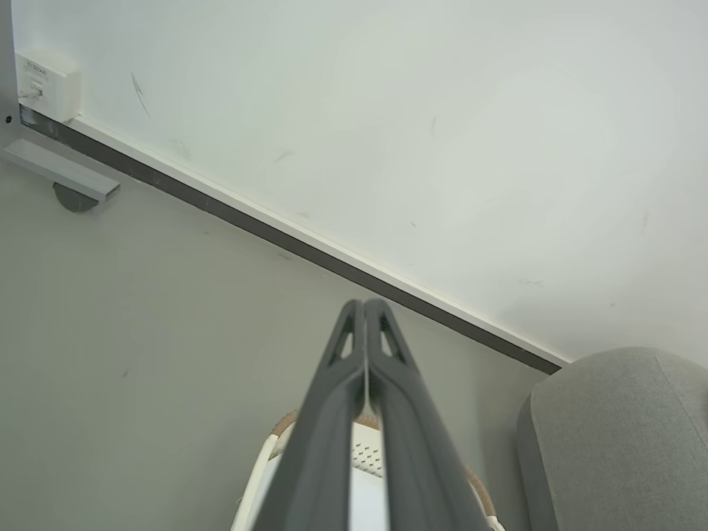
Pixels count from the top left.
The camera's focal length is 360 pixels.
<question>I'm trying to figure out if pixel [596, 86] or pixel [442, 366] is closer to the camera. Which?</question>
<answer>It's pixel [596, 86].</answer>
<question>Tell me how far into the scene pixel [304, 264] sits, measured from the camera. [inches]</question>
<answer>31.7 inches from the camera.</answer>
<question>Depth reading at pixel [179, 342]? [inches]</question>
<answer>Roughly 21.7 inches.</answer>
